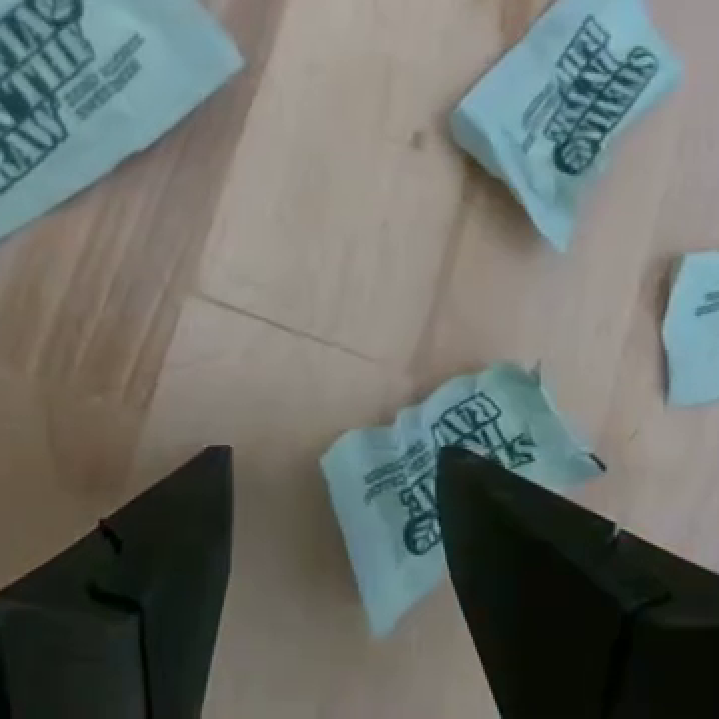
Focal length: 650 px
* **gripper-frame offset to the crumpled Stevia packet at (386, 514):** 0.012 meters to the right, 0.014 meters down, 0.007 meters forward
